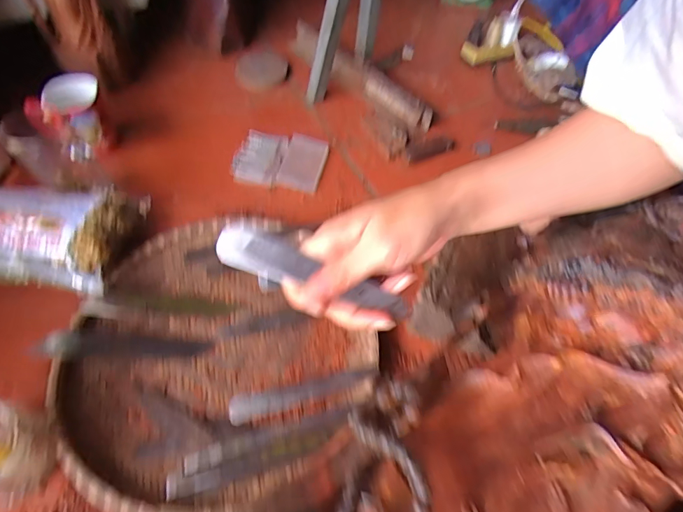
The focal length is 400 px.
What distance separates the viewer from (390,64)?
777mm

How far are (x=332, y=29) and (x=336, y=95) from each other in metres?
0.133

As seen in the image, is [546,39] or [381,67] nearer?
[381,67]

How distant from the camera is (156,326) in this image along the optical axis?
0.464m

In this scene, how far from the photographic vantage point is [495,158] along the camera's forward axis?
29.8 centimetres

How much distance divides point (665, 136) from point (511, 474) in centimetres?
25.6

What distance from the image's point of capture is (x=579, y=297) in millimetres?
295

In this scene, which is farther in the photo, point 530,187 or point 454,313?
point 454,313

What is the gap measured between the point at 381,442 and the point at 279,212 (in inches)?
16.83

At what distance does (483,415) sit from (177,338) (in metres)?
0.354

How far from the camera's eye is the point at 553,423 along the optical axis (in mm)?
232

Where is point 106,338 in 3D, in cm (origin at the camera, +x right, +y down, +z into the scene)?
(-26.4, 9.2, 44.6)

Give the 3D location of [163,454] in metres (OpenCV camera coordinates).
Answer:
(-0.174, 0.194, 0.387)

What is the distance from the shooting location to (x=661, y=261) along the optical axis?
26.9cm

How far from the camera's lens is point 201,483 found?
36.7 cm

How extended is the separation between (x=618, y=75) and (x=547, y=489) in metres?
0.283

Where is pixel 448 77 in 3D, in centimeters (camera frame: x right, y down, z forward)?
(21.4, -35.7, 79.4)

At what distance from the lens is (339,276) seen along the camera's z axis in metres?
0.248

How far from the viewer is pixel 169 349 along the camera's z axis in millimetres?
452

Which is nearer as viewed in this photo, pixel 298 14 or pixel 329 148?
pixel 329 148

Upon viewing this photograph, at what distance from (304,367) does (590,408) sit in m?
0.278

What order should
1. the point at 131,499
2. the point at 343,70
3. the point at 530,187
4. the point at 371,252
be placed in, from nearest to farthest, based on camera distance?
the point at 371,252
the point at 530,187
the point at 131,499
the point at 343,70

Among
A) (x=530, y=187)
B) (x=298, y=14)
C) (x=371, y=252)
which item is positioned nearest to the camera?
(x=371, y=252)
